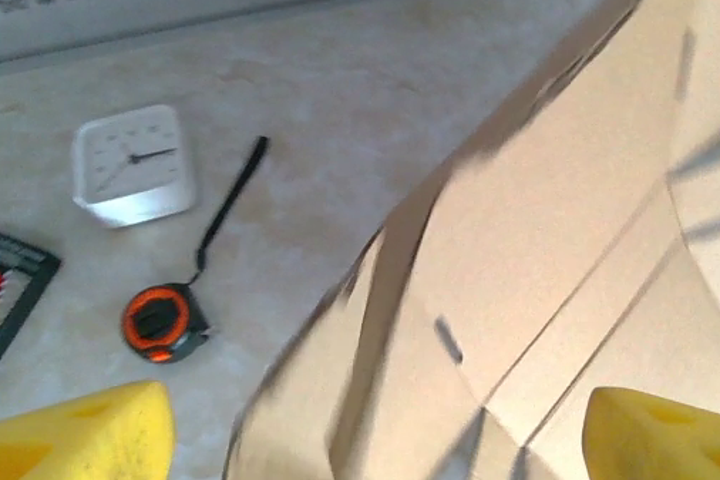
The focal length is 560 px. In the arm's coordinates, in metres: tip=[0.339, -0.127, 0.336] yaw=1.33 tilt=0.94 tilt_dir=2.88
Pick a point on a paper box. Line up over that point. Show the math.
Paper box: pixel (584, 252)
Spot straight below the gripper: (363, 479)
Offset right in the image: about 0.095 m
Offset up in the image: about 0.085 m
Image right, in the arm's axes = (cos(yaw), sin(yaw)) = (cos(1.33), sin(1.33)) = (0.238, 0.971)
Image up, in the arm's axes = (-sin(yaw), cos(yaw)) = (-0.971, 0.238)
Move = offset right * image right + offset up * image up = 0.095 * (0.238, 0.971) + 0.085 * (-0.971, 0.238) = (-0.060, 0.112) m
Target = tip + move = (0.339, -0.127) + (-0.060, 0.112) = (0.279, -0.015) m
Distance to move = sqrt((-0.060)^2 + 0.112^2) = 0.127 m
Lined up already (within 0.02 m)? 0.127 >= 0.02, so no
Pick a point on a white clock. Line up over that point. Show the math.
White clock: pixel (131, 157)
Spot straight below the gripper: (363, 479)
Offset right in the image: about -0.195 m
Offset up in the image: about 0.234 m
Image right, in the arm's axes = (cos(yaw), sin(yaw)) = (cos(1.33), sin(1.33)) = (0.238, 0.971)
Image up, in the arm's axes = (-sin(yaw), cos(yaw)) = (-0.971, 0.238)
Move = offset right * image right + offset up * image up = -0.195 * (0.238, 0.971) + 0.234 * (-0.971, 0.238) = (-0.274, -0.134) m
Target = tip + move = (0.339, -0.127) + (-0.274, -0.134) = (0.065, -0.261) m
Distance to move = sqrt((-0.274)^2 + (-0.134)^2) = 0.305 m
Lined up already (within 0.02 m)? 0.305 >= 0.02, so no
